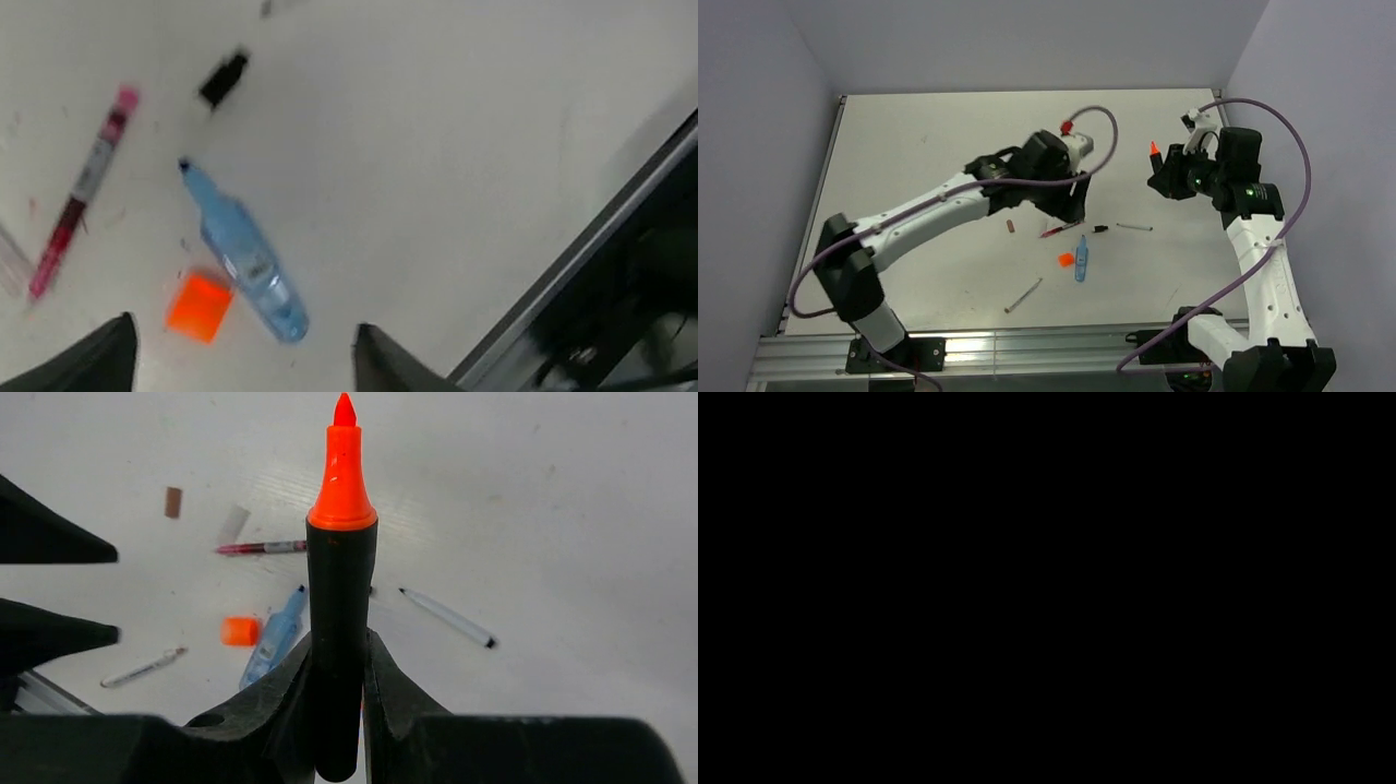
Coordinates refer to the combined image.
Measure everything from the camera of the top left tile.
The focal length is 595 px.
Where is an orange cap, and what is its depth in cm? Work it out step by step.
Position in the image: (199, 308)
Edges: (187, 334), (214, 280)
Span in pixels = sqrt((214 - 187)**2 + (334 - 280)**2) = 60 px
Real span ~ 3.2 cm
Depth = focal length * real span / span in pixels = 595 * 3.2 / 60 = 31.7 cm
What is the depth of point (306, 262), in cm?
33.9
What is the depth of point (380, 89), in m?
0.34
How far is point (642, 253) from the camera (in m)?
0.39
